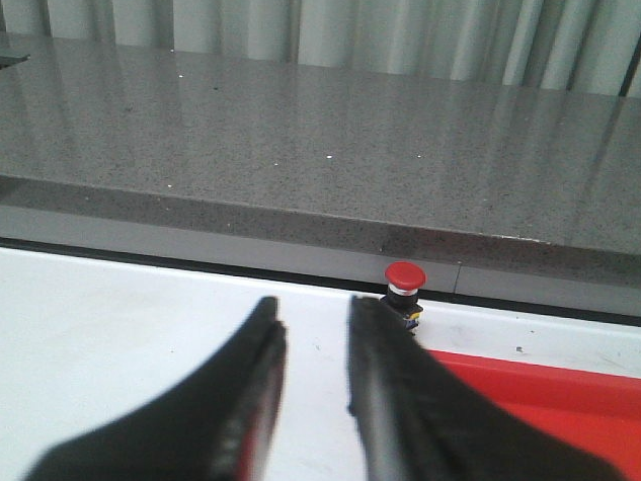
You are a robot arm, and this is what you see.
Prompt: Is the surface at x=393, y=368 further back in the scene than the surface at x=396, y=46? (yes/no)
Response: no

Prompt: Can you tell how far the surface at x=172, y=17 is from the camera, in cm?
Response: 107.6

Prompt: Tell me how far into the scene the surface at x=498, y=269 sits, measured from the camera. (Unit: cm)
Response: 54.0

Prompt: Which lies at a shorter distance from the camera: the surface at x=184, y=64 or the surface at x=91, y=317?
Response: surface at x=91, y=317

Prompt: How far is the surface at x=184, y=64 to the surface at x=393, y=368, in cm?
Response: 105.5

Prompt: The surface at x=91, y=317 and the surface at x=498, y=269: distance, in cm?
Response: 42.8

